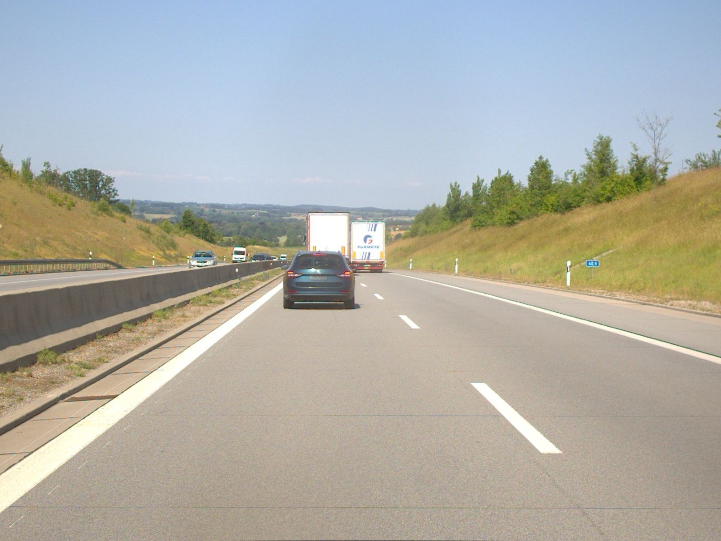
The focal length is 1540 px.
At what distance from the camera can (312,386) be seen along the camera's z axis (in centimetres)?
1688

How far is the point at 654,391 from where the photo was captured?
54.2 feet

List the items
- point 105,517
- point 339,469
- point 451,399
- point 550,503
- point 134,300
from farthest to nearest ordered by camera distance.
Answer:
point 134,300 > point 451,399 > point 339,469 > point 550,503 > point 105,517

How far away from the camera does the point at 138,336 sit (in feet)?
81.9

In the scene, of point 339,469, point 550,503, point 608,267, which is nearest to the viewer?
point 550,503

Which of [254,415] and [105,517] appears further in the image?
[254,415]

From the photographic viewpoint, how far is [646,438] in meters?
12.5

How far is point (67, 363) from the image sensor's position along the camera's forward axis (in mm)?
18910

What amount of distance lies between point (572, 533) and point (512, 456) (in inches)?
120

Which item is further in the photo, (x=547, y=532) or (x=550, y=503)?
(x=550, y=503)

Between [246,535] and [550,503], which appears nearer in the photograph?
[246,535]

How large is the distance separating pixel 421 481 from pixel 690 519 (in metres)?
1.90

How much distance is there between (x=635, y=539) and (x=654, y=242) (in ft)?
197

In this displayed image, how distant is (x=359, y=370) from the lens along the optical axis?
63.2 feet

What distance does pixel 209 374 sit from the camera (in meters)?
18.4

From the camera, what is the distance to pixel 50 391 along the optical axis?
1577 cm

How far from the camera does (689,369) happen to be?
771 inches

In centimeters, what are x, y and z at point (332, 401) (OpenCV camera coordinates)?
(-28, 128, 1519)

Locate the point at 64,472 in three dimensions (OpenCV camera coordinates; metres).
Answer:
(-2.00, 1.36, 10.41)

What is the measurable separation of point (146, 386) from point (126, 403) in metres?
1.78

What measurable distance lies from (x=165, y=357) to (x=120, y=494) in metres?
12.1

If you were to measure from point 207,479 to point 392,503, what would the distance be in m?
1.53

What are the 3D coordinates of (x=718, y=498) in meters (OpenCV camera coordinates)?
(2.21, 1.40, 9.54)
